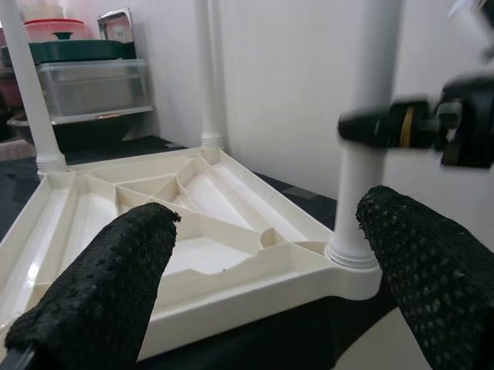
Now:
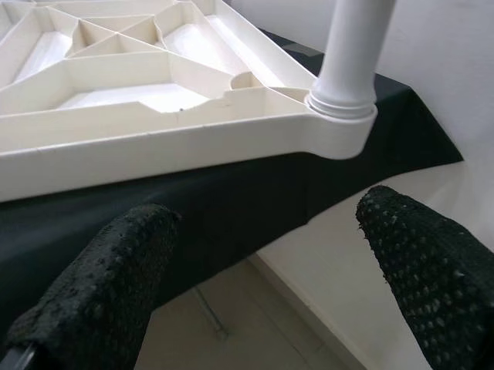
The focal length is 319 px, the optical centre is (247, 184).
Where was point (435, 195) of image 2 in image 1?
hidden
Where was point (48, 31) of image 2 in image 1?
[82, 194]
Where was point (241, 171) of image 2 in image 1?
[284, 321]
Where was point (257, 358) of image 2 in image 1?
out of view
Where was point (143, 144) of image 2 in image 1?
[209, 311]
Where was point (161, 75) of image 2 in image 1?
[194, 232]
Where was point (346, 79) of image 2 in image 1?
[358, 239]
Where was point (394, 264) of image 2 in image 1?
on the gripper
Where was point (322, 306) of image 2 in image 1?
out of view
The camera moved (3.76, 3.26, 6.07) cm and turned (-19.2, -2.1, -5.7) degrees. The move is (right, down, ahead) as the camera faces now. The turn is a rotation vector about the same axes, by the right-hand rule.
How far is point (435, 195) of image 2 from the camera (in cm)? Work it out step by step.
Same point in image 1: hidden, so can't triangulate
Depth by eye ≈ 41.1 cm
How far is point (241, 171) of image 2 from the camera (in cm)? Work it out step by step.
Same point in image 1: (284, 321)
Lens distortion: small
Corrected for the turn = (284, 321) rotated by (19.2, 2.1, 5.7) degrees = (285, 210)
Disparity in x = 285 - 241 = 44 px
Pixels from centre = 285 - 247 = 38 px
Depth = (focal length * move right - pixels from centre * move ahead) / disparity = (319 * 3.76 - 38 * 6.07) / 44 = (1199.44 - 230.66) / 44 = 968.78 / 44 = 22.0 cm
